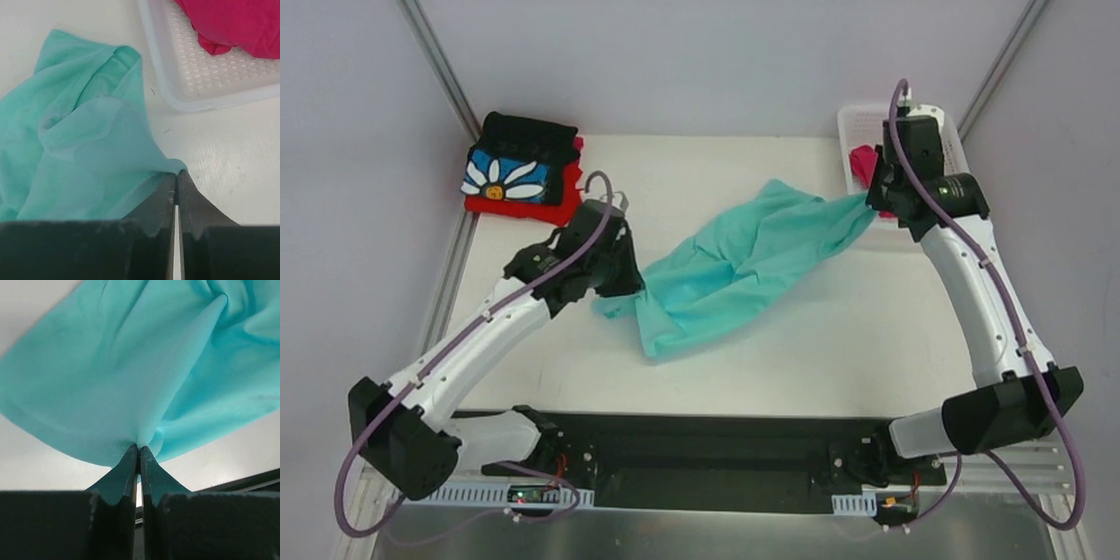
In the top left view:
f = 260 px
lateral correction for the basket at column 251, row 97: Right
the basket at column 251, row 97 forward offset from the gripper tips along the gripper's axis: 173 millimeters
